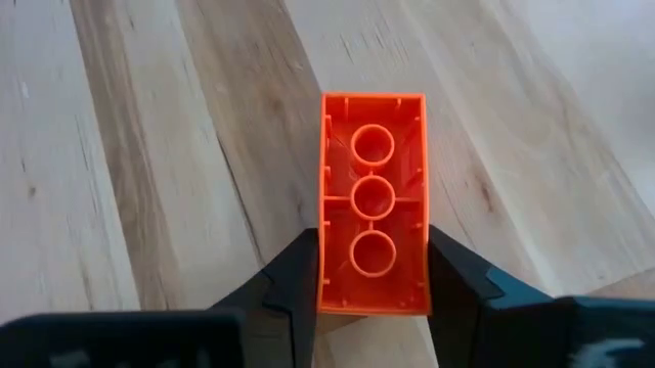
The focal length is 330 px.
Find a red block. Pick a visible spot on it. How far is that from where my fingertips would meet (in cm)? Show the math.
Where the fingertips would meet: at (365, 241), depth ~ 10.9 cm
Red block: at (373, 221), depth ~ 9.6 cm
Forward = object depth - fingertip depth = 9.6 - 10.9 = -1.3 cm
Right of the fingertips ~ 0.1 cm
Down from the fingertips ~ -0.8 cm
Distance = sqrt(forward**2 + right**2 + down**2) = sqrt((-1.3)**2 + 0.1**2 + (-0.8)**2) = 1.5 cm
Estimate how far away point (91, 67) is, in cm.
13.5
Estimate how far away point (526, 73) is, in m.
0.124
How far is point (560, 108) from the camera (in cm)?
12.0
